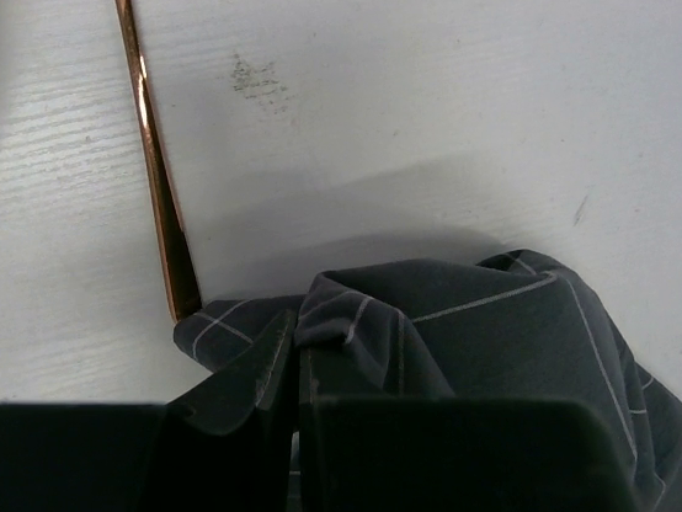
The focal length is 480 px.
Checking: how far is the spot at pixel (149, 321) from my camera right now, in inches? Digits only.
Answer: 6.7
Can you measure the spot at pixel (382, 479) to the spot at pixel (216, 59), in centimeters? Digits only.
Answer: 15.4
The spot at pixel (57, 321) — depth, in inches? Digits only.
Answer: 6.3
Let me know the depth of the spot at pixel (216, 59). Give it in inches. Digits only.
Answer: 6.1
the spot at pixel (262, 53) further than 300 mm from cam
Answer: no
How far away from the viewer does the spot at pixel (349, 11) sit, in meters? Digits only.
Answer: 0.165
